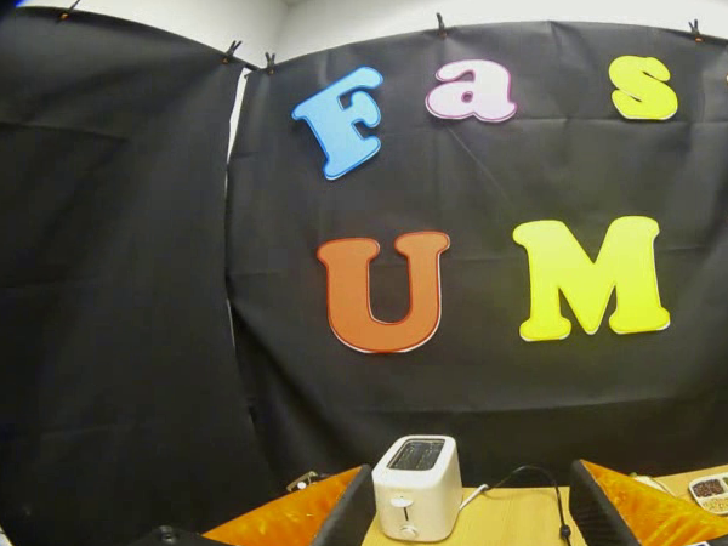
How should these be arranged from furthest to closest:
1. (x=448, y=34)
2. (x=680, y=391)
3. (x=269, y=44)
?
(x=269, y=44)
(x=448, y=34)
(x=680, y=391)

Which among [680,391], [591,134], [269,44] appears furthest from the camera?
[269,44]

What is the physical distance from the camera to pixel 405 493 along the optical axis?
49.3 centimetres

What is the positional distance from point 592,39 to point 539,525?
4.295 feet

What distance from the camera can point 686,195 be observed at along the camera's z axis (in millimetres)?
634

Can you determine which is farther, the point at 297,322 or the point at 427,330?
the point at 297,322

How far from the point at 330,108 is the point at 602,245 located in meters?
0.792

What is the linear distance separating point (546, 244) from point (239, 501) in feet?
3.400

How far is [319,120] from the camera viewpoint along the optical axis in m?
0.975

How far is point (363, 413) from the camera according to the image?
2.772 feet

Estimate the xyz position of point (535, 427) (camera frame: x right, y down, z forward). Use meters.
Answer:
(0.349, 0.377, 0.702)

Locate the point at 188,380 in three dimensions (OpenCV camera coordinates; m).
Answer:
(-0.433, 0.266, 0.824)

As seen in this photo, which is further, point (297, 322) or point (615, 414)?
point (297, 322)

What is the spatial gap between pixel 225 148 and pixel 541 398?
3.554ft

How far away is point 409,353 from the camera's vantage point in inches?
32.42

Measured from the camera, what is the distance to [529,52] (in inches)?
31.69

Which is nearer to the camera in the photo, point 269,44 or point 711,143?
point 711,143

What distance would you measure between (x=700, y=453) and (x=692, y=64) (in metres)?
1.193

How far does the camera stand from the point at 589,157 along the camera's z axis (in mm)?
732

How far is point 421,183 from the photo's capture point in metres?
0.859

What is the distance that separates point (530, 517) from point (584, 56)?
1.220 metres

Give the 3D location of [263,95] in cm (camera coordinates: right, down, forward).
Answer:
(-34.9, -61.2, 106.2)

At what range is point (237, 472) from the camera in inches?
32.85
